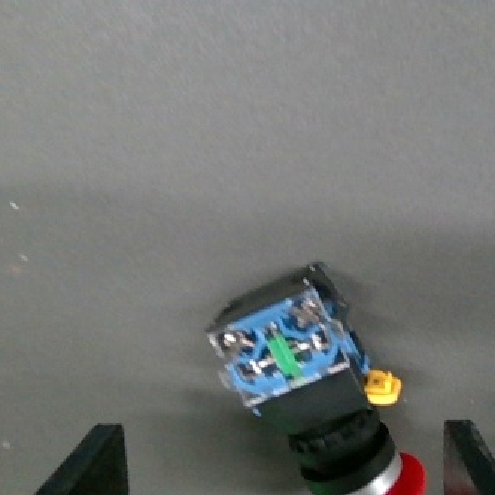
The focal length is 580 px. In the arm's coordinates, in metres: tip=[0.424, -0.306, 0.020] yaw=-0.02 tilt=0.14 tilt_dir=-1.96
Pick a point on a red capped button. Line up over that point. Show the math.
Red capped button: pixel (310, 412)
Where the gripper would land: (288, 458)
Error right in the image ~ 0.008 m
Error up in the image ~ 0.016 m
Image right, in the arm's axes = (cos(yaw), sin(yaw)) = (cos(-0.02), sin(-0.02)) = (1.000, -0.020)
Image up, in the arm's axes = (-sin(yaw), cos(yaw)) = (0.020, 1.000)
Move = error right * image right + error up * image up = 0.008 * (1.000, -0.020) + 0.016 * (0.020, 1.000) = (0.008, 0.016) m
Goal = tip + move = (0.424, -0.306) + (0.008, 0.016) = (0.432, -0.290) m
Distance to move = sqrt(0.008**2 + 0.016**2) = 0.018 m
Lined up already (within 0.02 m)? 0.018 < 0.02, so yes
